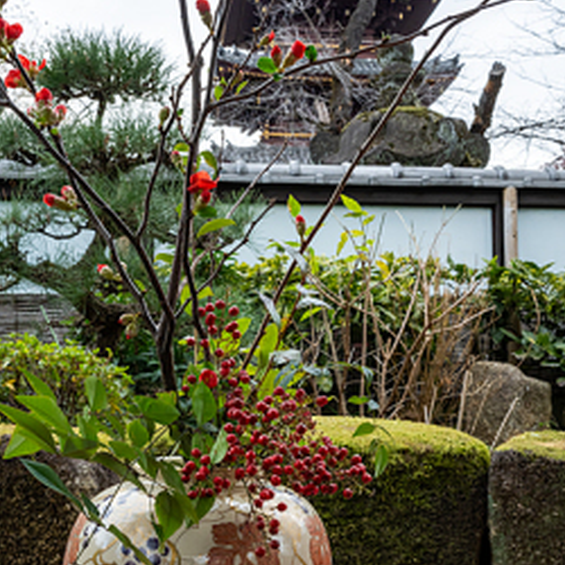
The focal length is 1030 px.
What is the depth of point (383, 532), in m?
2.328
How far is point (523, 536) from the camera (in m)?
2.274
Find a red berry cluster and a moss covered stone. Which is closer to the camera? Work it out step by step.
Red berry cluster: at (261, 430), depth ~ 108.7 cm
Moss covered stone: at (412, 532), depth ~ 232.6 cm
Depths: 108.7 < 232.6
Closer: red berry cluster
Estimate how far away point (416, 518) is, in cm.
232.0
